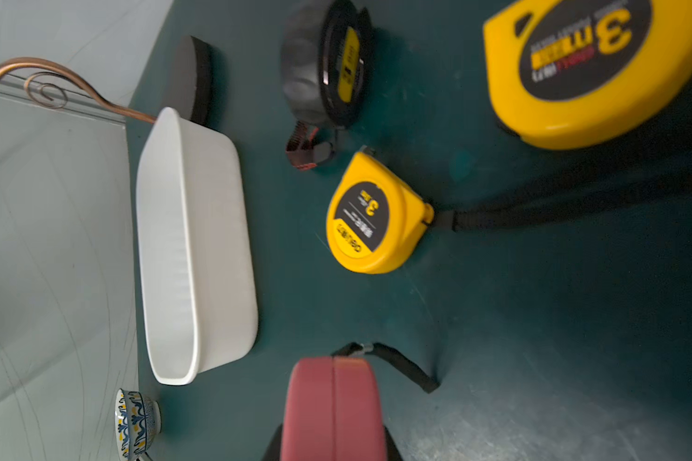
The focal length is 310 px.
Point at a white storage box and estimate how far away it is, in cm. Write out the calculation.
Position in the image: (198, 287)
Edges: (183, 119), (205, 369)
Size in pixels = sqrt((205 - 183)^2 + (369 - 119)^2) = 251 px
Actual size ≈ 20.8 cm
Distance from the camera = focal length * actual size / size in pixels = 310 * 20.8 / 251 = 25.7 cm
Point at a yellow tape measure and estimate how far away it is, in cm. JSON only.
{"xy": [589, 60], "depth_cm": 10.3}
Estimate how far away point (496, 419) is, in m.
0.147
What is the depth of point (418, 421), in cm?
17.7
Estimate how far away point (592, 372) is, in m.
0.122
